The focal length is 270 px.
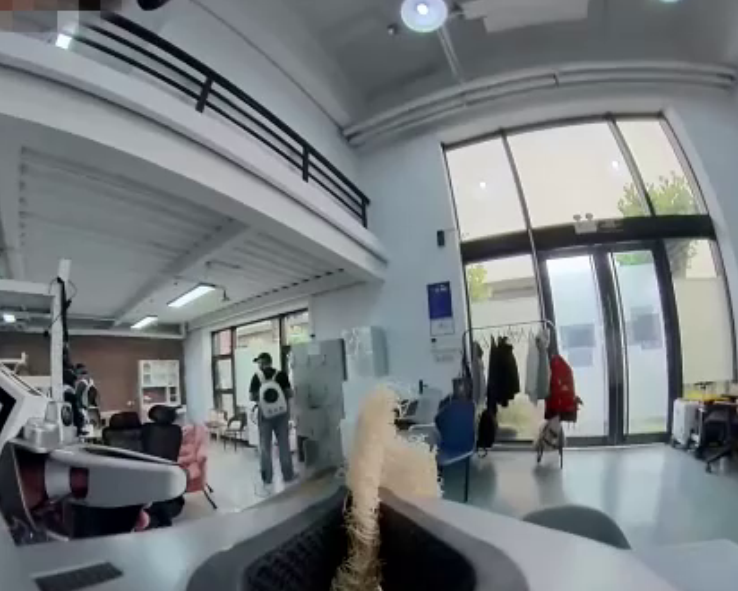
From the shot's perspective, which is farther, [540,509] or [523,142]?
[523,142]

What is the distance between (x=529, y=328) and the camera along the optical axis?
2.946 m

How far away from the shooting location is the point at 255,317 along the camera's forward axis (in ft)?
15.543

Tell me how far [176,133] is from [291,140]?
1.854 m

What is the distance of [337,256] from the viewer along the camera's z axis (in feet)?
9.809

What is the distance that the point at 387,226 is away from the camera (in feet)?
13.073

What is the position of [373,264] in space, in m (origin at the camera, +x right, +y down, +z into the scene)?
(0.059, -0.410, 3.558)

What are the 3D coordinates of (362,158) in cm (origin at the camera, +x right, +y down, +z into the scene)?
(-9.8, -232.4, 448.9)

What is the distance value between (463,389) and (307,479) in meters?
2.184

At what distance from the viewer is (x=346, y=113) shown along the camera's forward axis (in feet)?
12.698

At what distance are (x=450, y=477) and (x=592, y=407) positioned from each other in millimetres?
1968

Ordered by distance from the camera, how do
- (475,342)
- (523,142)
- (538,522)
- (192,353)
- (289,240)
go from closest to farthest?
1. (538,522)
2. (289,240)
3. (475,342)
4. (523,142)
5. (192,353)

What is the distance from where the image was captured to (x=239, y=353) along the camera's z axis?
4.750m

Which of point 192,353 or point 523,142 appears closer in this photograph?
point 523,142

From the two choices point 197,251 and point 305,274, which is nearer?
point 197,251

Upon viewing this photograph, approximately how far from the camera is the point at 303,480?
2.651 m

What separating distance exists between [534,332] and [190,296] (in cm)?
426.7

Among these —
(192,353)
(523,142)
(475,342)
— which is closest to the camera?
(475,342)

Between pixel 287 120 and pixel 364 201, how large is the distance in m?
1.572

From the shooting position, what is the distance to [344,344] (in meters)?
3.477

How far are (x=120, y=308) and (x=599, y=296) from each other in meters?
7.340

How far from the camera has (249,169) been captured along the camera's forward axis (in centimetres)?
190.7

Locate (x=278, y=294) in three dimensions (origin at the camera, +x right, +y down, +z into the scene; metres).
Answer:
(-1.497, -0.044, 4.381)
